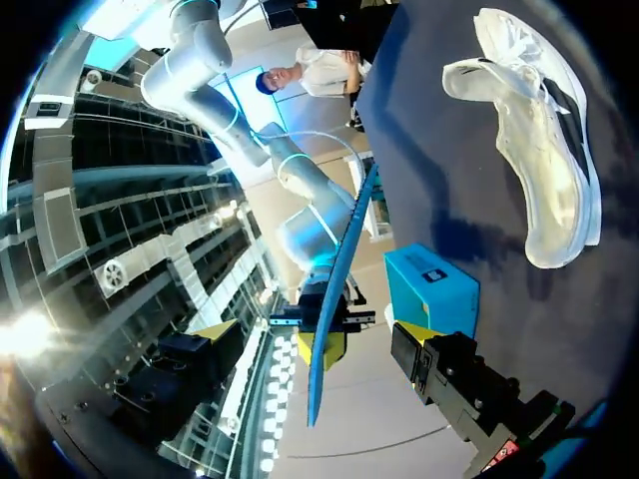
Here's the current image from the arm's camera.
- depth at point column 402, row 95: 42.4 cm.
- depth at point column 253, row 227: 664.8 cm.
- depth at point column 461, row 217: 38.6 cm.
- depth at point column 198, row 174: 504.5 cm.
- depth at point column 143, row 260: 297.0 cm.
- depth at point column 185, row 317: 395.1 cm.
